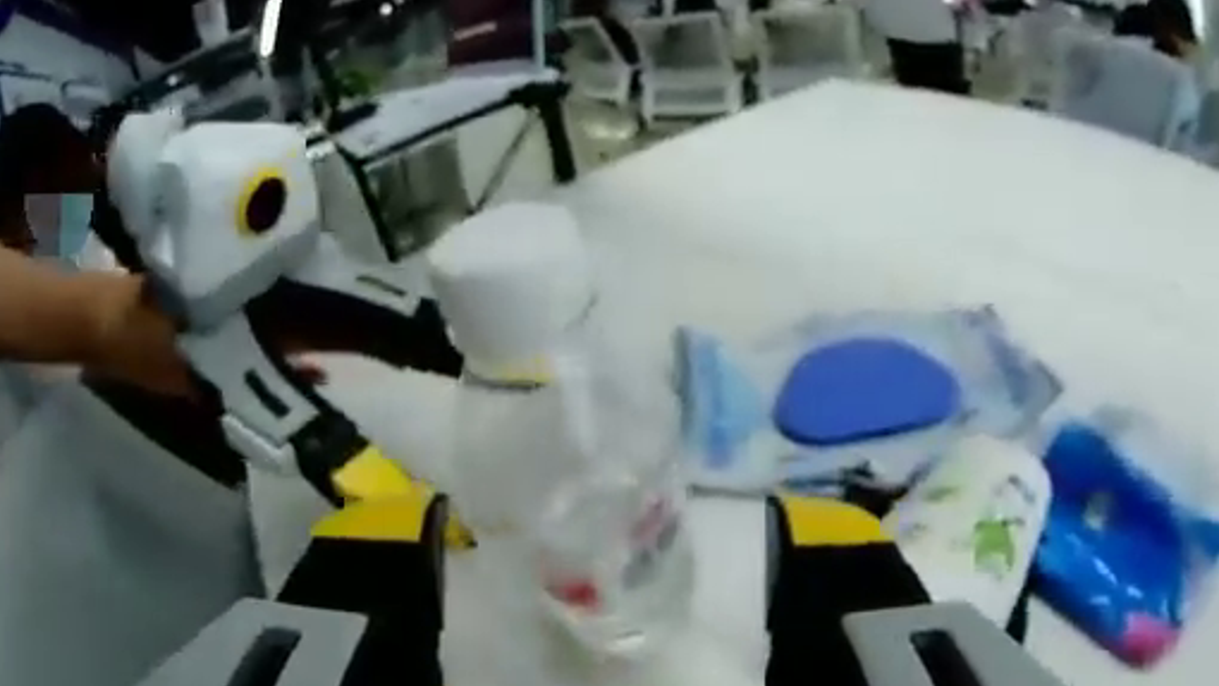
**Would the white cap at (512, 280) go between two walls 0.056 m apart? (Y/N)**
Y.

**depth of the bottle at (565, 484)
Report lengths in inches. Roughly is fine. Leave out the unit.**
4

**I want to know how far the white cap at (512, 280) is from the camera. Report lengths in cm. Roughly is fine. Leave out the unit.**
9

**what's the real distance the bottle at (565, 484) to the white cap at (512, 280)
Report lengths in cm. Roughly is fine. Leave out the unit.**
5

